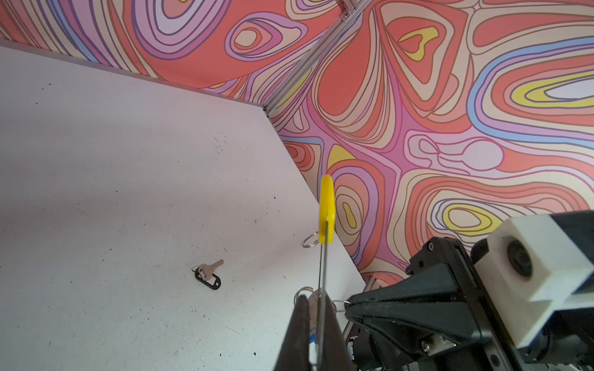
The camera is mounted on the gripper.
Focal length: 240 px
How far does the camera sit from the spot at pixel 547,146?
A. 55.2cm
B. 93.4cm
A
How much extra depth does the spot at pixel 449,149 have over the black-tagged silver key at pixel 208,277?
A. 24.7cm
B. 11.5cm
A
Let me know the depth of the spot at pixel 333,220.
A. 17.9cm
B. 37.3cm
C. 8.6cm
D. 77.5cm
C
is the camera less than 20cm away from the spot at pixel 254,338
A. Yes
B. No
B
